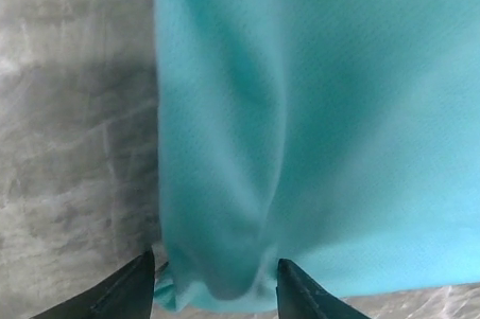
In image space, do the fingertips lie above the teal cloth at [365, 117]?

nope

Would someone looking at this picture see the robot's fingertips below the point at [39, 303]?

nope

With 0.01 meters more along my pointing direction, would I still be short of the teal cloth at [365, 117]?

yep

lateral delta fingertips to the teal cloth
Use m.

right: 0.047 meters

